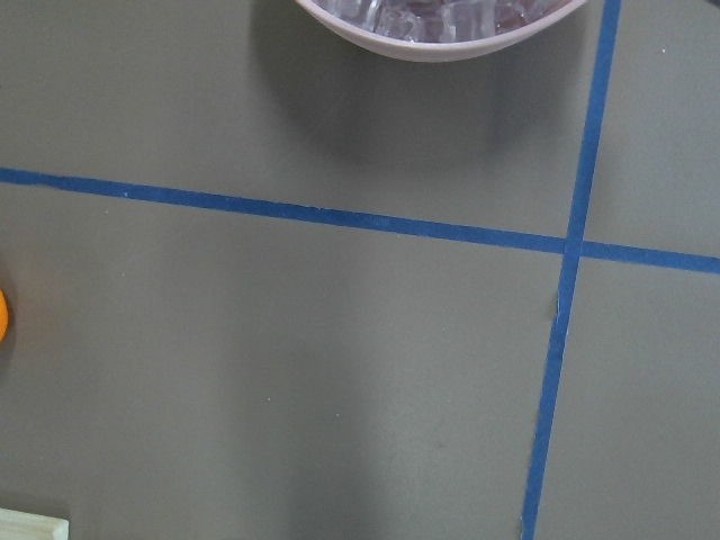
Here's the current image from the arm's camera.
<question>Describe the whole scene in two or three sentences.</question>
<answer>A grey surface is divided by blue lines that cross toward the right side. A pale pink bowl of clear, translucent pieces is partly visible at the top. At the left edge, a bit of something orange shows, and a pale, straight-edged object pokes in at the bottom-left corner.</answer>
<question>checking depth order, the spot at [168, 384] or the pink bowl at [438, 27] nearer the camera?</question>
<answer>the pink bowl at [438, 27]</answer>
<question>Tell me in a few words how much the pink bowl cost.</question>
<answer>Can't tell from the photo.</answer>
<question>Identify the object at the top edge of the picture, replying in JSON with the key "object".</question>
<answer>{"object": "pale pink bowl holding clear, translucent pieces"}</answer>
